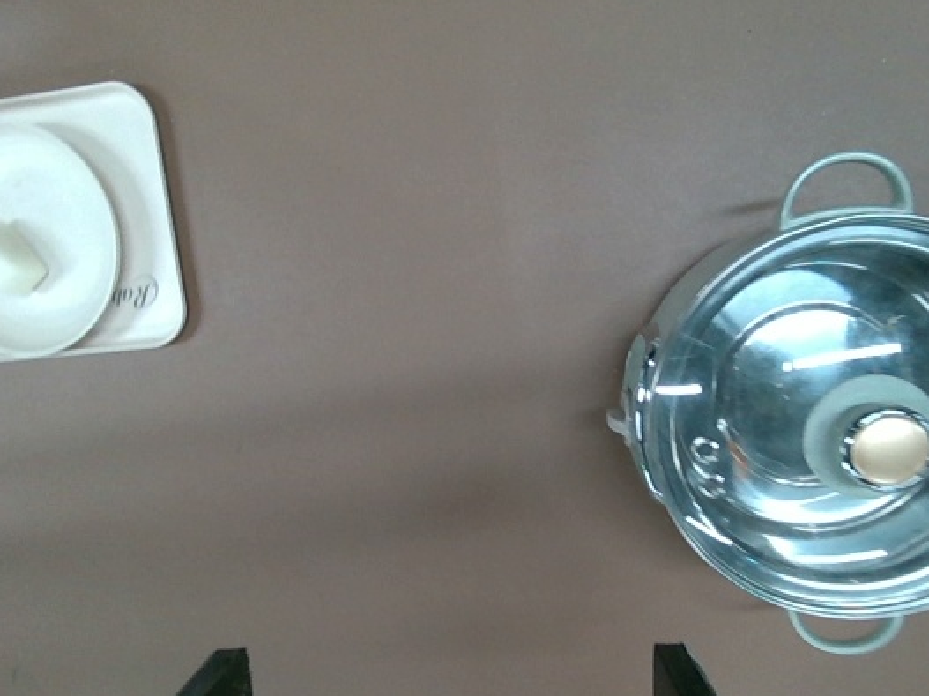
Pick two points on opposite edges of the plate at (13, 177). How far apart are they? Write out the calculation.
Physical size ≈ 20.0 cm
Edge pixels: (24, 125), (24, 355)
Size in the image = 355 - 125 = 230 px
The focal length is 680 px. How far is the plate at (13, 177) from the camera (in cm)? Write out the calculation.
Depth = focal length * physical size / size in the image = 680 * 20.0 / 230 = 59.1 cm
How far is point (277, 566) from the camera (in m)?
0.63
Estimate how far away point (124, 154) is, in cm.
57.7
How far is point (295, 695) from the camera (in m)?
0.66
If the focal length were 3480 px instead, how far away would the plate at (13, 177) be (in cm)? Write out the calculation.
Depth = focal length * physical size / size in the image = 3480 * 20.0 / 230 = 302.6 cm
